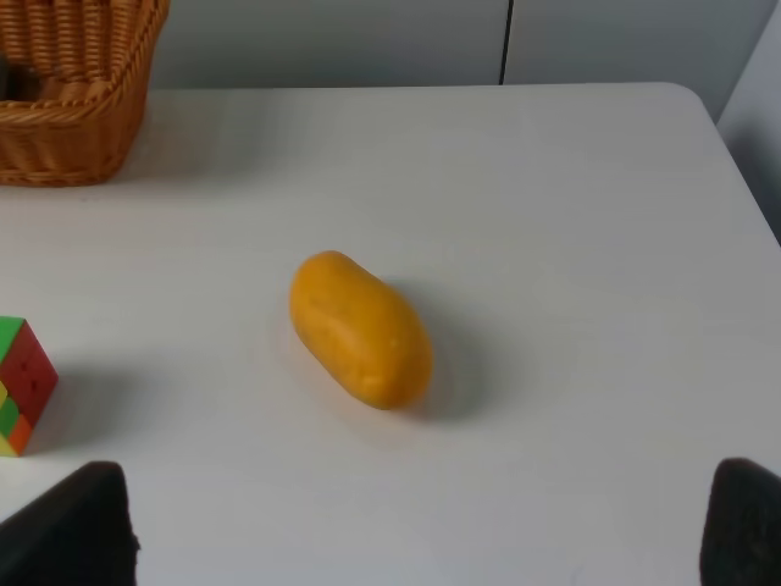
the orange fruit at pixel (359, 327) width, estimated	6.1 centimeters
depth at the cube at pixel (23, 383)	40.9 centimeters
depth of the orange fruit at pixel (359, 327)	41.1 centimeters
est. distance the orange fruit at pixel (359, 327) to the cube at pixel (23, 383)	18.5 centimeters
